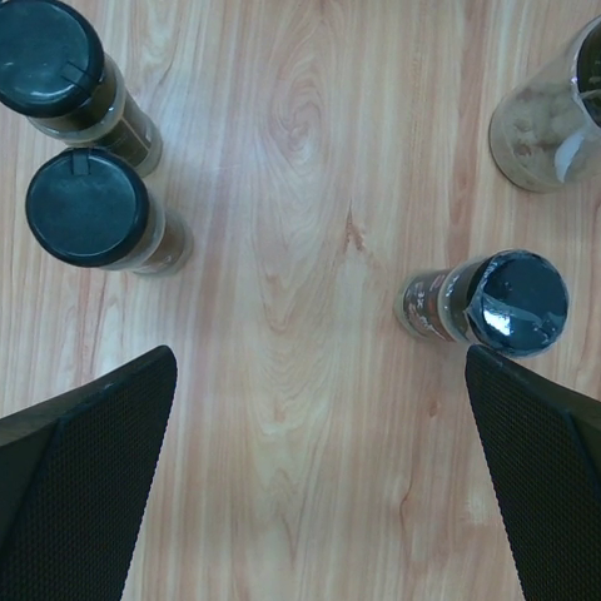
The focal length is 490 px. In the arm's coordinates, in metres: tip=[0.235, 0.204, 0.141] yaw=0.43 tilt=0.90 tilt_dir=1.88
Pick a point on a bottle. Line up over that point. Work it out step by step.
Bottle: pixel (44, 63)
Going straight down, the gripper lands at: (288, 340)
Error right in the picture ≈ -0.090 m
Error up in the picture ≈ 0.099 m
Picture right, in the arm's axes = (cos(yaw), sin(yaw)) = (cos(0.43), sin(0.43)) = (0.909, 0.417)
Picture up, in the arm's axes = (-sin(yaw), cos(yaw)) = (-0.417, 0.909)
Move = error right × picture right + error up × picture up = -0.090 × (0.909, 0.417) + 0.099 × (-0.417, 0.909) = (-0.123, 0.052) m
New position = tip + move = (0.235, 0.204) + (-0.123, 0.052) = (0.112, 0.256) m
Length of the move = √((-0.123)² + 0.052²) = 0.134 m
Lined up already (within 0.02 m)? 0.134 ≥ 0.02, so no
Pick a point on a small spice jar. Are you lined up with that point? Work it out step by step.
Small spice jar: pixel (94, 213)
Going straight down, the gripper lands at: (288, 340)
Error right in the picture ≈ -0.073 m
Error up in the picture ≈ 0.049 m
Picture right, in the arm's axes = (cos(yaw), sin(yaw)) = (cos(0.43), sin(0.43)) = (0.909, 0.417)
Picture up, in the arm's axes = (-sin(yaw), cos(yaw)) = (-0.417, 0.909)
Move = error right × picture right + error up × picture up = -0.073 × (0.909, 0.417) + 0.049 × (-0.417, 0.909) = (-0.087, 0.014) m
New position = tip + move = (0.235, 0.204) + (-0.087, 0.014) = (0.148, 0.218) m
Length of the move = √((-0.087)² + 0.014²) = 0.088 m
Lined up (within 0.02 m)? 0.088 ≥ 0.02, so no
